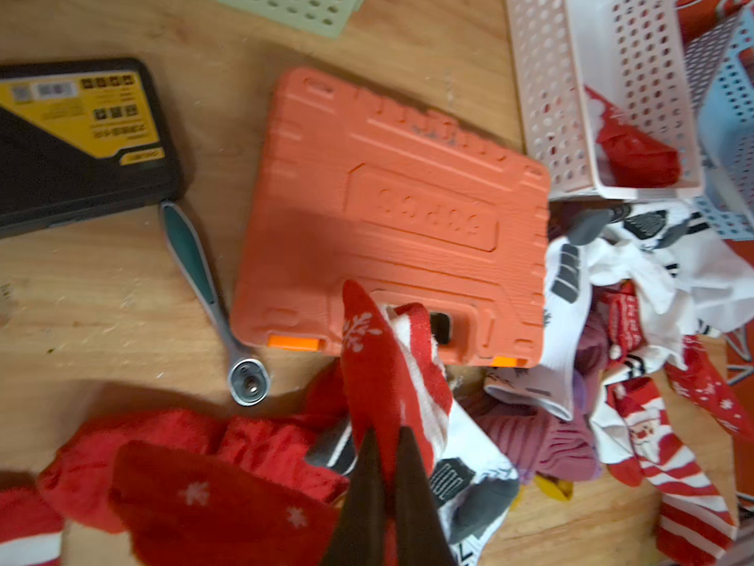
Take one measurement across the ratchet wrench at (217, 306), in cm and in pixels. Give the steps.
Actual size ~ 14.6 cm
Edges: (174, 202), (257, 403)
Apparent size = sqrt((257 - 174)**2 + (403 - 202)**2) = 217 px
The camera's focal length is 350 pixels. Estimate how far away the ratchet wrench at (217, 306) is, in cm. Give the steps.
Depth = focal length * actual size / apparent size = 350 * 14.6 / 217 = 23.5 cm
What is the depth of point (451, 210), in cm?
28.8
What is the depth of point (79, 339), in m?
0.221
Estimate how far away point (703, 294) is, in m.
0.462
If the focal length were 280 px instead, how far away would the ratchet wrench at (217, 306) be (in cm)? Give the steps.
Depth = focal length * actual size / apparent size = 280 * 14.6 / 217 = 18.8 cm
